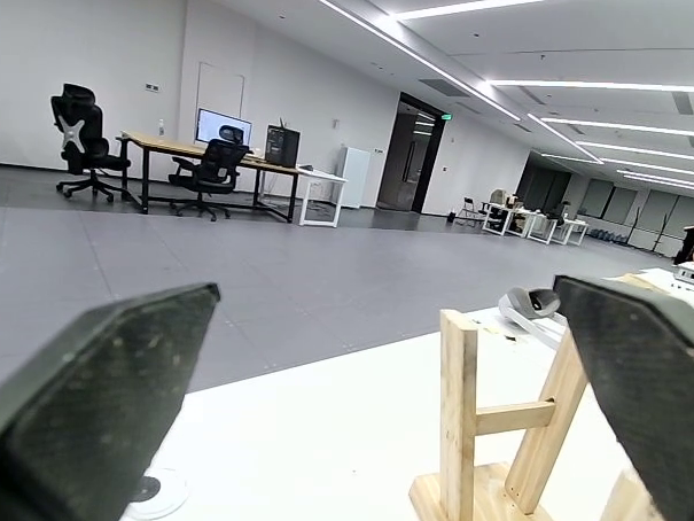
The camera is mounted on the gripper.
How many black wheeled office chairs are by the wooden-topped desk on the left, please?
Two chairs.
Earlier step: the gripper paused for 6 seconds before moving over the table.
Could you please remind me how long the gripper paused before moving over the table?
6 seconds
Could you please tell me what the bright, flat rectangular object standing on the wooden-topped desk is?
It is a computer monitor that is switched on.
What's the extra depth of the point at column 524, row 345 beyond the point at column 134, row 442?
75.6 cm
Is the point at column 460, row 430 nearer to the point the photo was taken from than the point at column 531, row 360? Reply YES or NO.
YES
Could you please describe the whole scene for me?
The view looks across a white table, with dark gripper jaws at the sides and a pale wooden frame standing on the table. Beyond it is a large, open office with a grey floor, white walls and long strip lights on the ceiling. Desks and chairs stand along the far wall near a dark doorway.
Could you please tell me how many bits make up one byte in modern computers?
Eight bits
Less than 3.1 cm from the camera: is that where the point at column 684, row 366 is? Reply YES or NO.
NO
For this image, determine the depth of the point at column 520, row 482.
36.2 cm
